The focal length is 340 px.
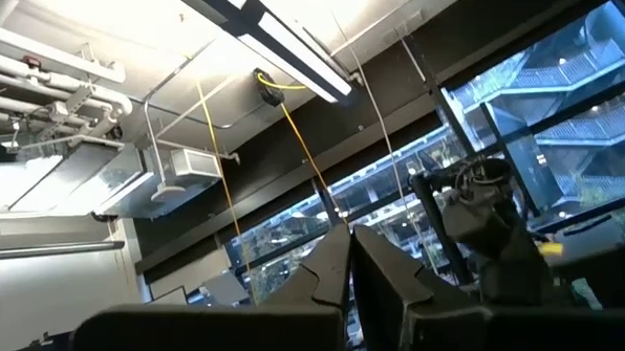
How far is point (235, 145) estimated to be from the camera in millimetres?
3630

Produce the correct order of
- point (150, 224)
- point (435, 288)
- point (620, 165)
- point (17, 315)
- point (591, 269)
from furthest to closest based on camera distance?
1. point (150, 224)
2. point (17, 315)
3. point (620, 165)
4. point (591, 269)
5. point (435, 288)

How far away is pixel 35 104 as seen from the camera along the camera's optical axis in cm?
217.8

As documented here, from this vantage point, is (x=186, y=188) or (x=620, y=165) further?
(x=186, y=188)

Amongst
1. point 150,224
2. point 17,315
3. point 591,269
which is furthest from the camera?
point 150,224

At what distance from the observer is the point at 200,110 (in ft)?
9.812

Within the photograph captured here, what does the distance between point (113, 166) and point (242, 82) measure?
4.543 feet

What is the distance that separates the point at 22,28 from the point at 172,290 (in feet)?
9.646

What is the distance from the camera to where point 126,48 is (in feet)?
7.193

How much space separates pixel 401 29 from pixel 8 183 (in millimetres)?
3473

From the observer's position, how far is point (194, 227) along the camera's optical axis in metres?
3.790

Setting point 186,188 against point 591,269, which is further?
point 186,188

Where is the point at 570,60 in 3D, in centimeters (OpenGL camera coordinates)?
(200.0, 89.2, -263.2)

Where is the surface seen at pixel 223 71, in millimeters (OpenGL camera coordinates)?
(-691, 807, -2656)

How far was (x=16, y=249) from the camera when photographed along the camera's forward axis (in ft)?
10.812

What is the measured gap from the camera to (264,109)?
3.241 meters

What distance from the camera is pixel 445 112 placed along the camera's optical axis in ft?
8.885

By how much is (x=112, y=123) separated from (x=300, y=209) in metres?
1.801

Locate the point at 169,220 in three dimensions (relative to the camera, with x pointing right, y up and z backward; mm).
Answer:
(-1686, -532, -3965)

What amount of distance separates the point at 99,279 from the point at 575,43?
5.048 m

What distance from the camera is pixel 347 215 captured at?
3.270 metres

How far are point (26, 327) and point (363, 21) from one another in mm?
4122

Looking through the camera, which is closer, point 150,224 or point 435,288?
point 435,288
